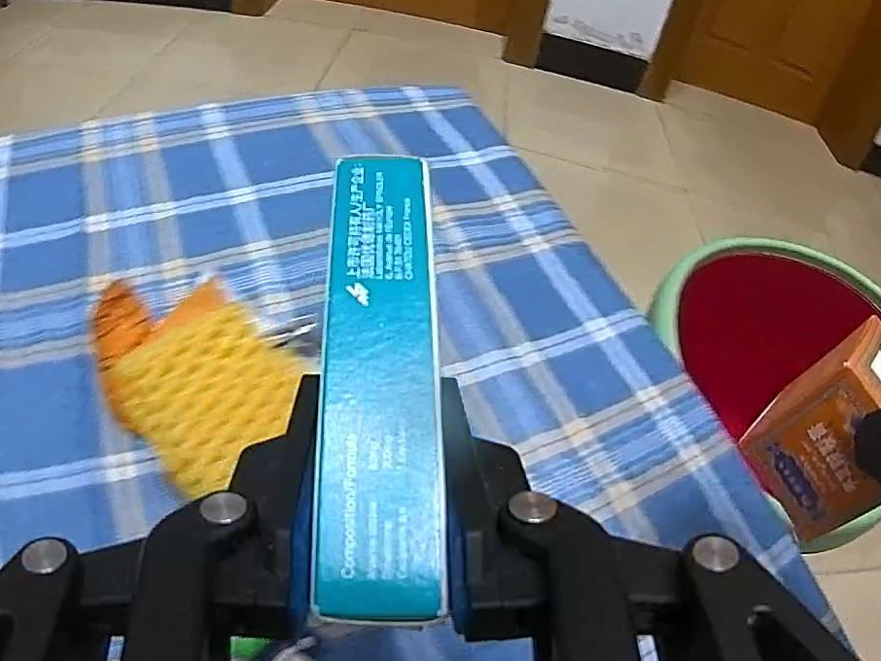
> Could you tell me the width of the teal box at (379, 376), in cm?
About 1.8 cm.
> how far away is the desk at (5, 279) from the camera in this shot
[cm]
About 27.1 cm.
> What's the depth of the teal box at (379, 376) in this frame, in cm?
About 9.1 cm.
